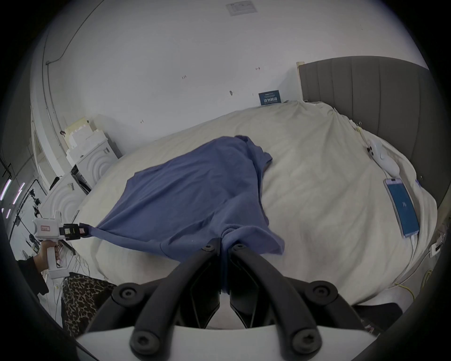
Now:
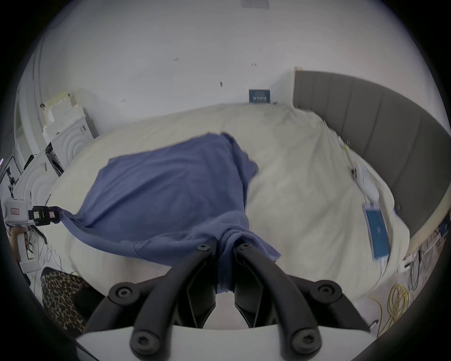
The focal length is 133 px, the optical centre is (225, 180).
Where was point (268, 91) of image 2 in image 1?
[277, 91]
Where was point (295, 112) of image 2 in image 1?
[305, 106]
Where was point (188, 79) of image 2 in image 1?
[200, 92]
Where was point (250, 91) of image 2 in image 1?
[260, 94]
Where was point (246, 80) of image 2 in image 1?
[253, 84]
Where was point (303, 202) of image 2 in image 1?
[320, 185]
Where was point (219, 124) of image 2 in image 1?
[233, 129]
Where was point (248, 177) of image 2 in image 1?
[262, 165]
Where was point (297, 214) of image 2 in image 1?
[314, 198]
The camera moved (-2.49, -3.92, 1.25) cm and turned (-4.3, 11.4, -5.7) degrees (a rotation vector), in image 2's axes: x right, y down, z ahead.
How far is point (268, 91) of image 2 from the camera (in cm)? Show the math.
Same point in image 1: (277, 91)
Lens distortion: too large to triangulate
Estimated depth ≈ 92.1 cm
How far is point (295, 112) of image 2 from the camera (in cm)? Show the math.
Same point in image 1: (305, 106)
Lens distortion: too large to triangulate
Estimated depth ≈ 64.8 cm
